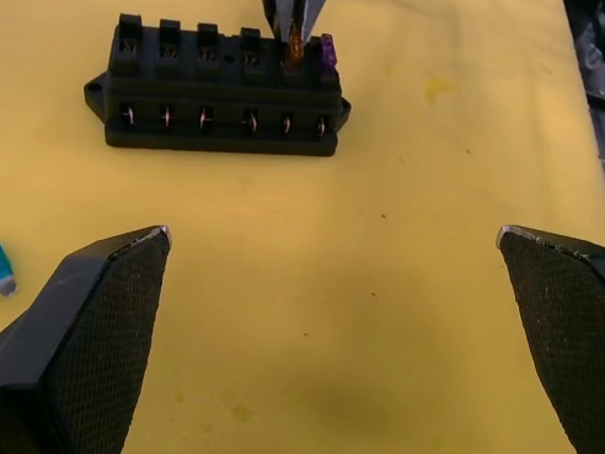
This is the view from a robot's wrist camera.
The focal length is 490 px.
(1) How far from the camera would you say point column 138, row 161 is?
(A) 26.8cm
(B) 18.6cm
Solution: B
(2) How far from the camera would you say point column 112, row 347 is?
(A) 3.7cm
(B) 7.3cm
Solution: B
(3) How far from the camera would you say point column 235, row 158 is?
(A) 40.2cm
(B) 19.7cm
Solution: B
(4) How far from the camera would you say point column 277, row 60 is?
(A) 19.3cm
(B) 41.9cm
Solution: A
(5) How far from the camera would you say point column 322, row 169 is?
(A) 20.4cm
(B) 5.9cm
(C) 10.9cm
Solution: A
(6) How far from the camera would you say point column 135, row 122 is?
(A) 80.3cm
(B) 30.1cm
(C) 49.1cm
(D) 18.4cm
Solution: D
